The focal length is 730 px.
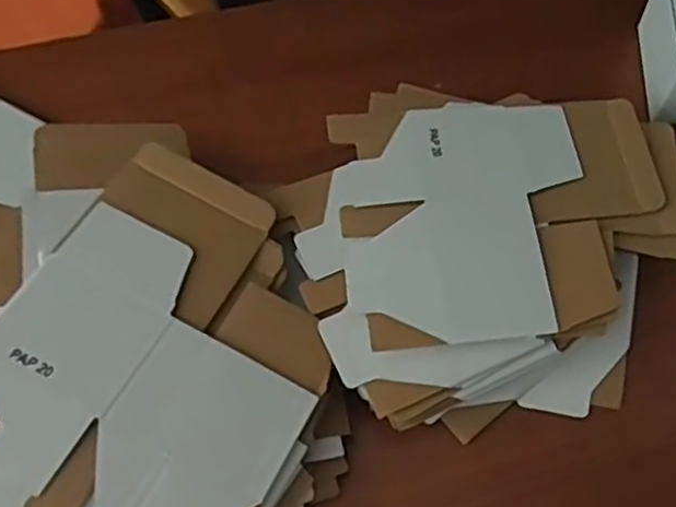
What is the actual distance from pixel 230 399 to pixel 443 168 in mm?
232

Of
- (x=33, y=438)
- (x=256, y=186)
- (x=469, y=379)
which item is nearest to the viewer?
(x=33, y=438)

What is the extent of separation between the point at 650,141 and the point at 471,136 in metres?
0.150

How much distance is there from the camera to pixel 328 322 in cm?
52.0

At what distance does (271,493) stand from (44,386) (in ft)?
0.506

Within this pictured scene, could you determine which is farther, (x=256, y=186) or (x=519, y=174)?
(x=256, y=186)

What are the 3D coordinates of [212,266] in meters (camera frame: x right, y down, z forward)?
(-0.086, 0.010, 0.533)

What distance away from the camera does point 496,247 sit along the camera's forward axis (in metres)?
0.530

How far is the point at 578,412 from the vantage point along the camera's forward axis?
534mm

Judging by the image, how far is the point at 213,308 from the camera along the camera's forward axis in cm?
52.0

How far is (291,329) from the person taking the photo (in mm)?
520

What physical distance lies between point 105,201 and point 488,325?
0.929ft

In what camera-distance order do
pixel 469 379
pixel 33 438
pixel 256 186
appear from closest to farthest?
1. pixel 33 438
2. pixel 469 379
3. pixel 256 186

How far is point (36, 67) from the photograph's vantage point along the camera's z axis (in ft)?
2.440

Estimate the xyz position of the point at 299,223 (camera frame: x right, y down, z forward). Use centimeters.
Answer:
(-2.7, -2.2, 56.8)

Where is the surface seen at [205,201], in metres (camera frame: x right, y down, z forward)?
(-0.094, -0.037, 0.554)

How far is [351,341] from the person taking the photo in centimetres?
50.5

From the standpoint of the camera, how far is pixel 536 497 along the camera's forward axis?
532 mm

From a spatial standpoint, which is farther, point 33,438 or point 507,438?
point 507,438

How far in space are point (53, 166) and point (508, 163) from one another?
0.341 metres

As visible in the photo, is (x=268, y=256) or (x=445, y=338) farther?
(x=268, y=256)

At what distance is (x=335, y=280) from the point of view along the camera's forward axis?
533mm

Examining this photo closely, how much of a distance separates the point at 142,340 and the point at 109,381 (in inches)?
1.30
